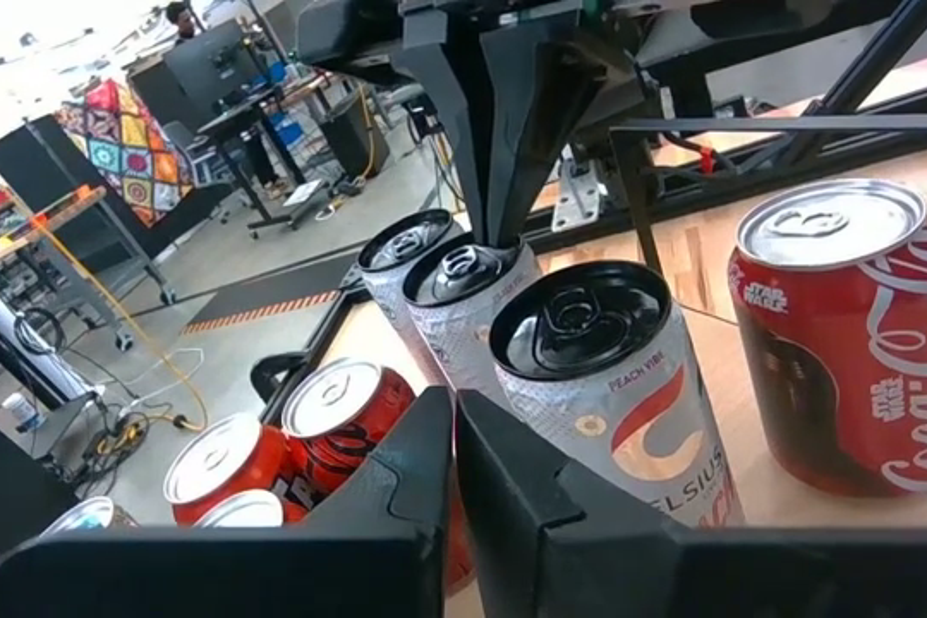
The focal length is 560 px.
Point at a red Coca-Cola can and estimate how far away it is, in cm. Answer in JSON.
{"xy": [842, 344], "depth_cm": 18.8}
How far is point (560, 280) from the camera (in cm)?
18.3
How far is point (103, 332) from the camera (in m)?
4.441
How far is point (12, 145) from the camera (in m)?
4.481
